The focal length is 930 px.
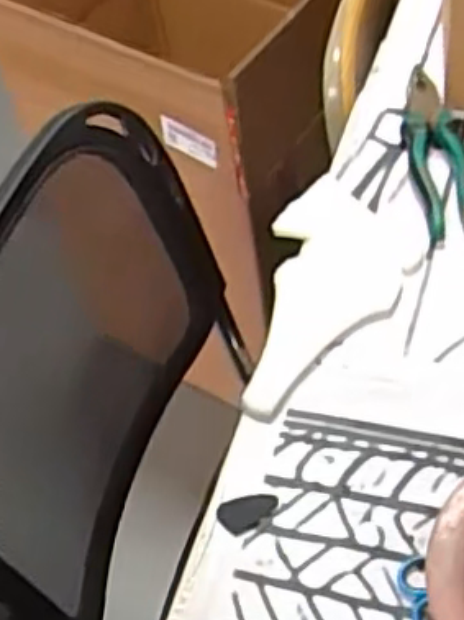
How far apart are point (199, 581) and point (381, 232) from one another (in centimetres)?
34.4

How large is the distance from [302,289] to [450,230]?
0.13 meters

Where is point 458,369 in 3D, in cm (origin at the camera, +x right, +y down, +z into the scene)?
(16.9, 4.5, 69.0)

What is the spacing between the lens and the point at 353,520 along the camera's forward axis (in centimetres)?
61.4

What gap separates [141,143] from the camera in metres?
0.90

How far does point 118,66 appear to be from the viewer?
1.18 meters

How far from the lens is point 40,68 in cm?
136.8

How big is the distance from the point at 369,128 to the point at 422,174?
0.274ft

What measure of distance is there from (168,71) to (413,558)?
708 millimetres

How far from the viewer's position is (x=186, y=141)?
1186 mm

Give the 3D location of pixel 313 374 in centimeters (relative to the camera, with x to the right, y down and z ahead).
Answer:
(6.1, 4.9, 69.5)

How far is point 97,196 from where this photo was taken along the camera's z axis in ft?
2.79

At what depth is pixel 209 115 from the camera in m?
1.14

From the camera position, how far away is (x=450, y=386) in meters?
0.69

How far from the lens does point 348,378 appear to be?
0.69 meters

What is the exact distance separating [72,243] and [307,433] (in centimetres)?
32.4

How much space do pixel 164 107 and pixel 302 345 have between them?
546 millimetres

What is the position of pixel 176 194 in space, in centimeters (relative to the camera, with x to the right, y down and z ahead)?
(-5.2, -10.7, 93.4)
